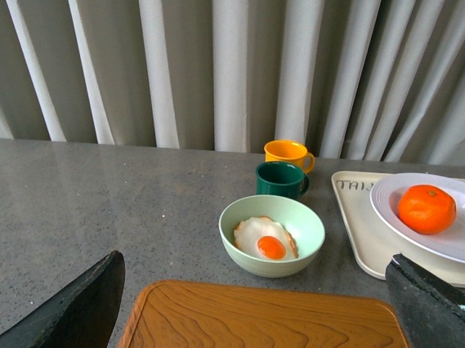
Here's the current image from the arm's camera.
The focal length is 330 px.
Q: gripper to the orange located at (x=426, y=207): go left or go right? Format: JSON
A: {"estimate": "right"}
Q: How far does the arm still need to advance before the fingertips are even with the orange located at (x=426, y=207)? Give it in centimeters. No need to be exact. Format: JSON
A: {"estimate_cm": 31}
